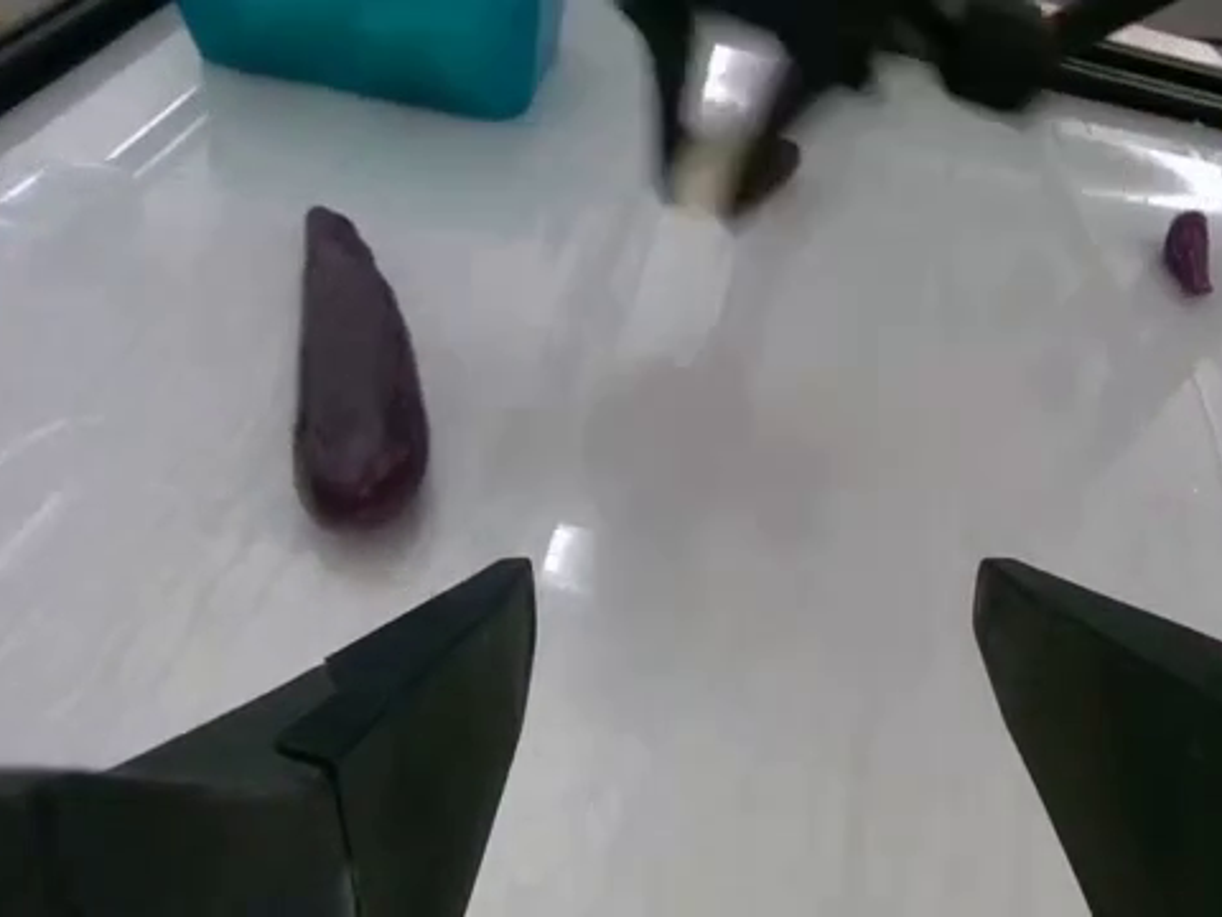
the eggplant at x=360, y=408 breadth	3.6 cm
